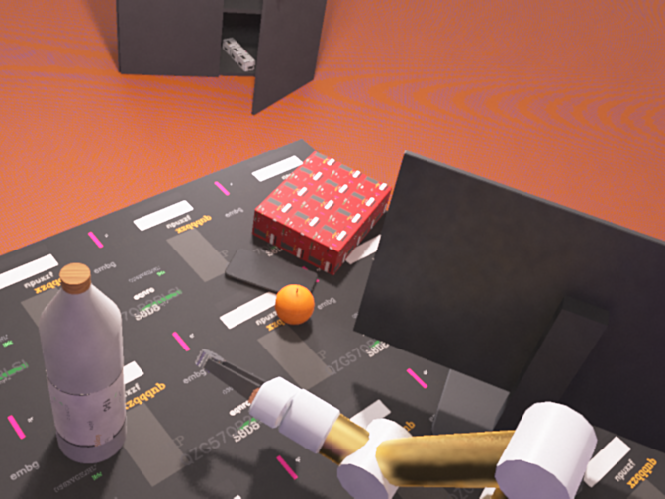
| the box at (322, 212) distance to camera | 129.8 cm |
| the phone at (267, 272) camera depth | 124.5 cm |
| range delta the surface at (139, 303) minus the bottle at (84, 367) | 33.8 cm |
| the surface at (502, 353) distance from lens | 102.8 cm |
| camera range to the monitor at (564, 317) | 91.5 cm |
